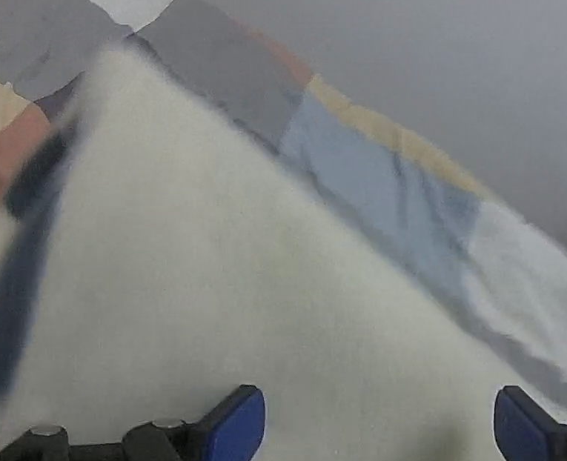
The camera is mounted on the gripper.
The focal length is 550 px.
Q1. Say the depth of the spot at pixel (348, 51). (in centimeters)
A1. 106.7 centimeters

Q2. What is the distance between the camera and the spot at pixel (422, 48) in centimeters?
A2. 103.7 centimeters

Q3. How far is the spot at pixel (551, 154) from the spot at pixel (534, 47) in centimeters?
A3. 25.1 centimeters

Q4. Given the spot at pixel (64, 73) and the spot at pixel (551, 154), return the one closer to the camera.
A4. the spot at pixel (64, 73)

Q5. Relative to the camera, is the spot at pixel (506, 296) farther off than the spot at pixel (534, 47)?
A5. nope

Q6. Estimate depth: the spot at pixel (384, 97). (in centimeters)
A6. 110.9 centimeters

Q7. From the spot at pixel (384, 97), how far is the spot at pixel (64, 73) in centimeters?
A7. 83.3 centimeters

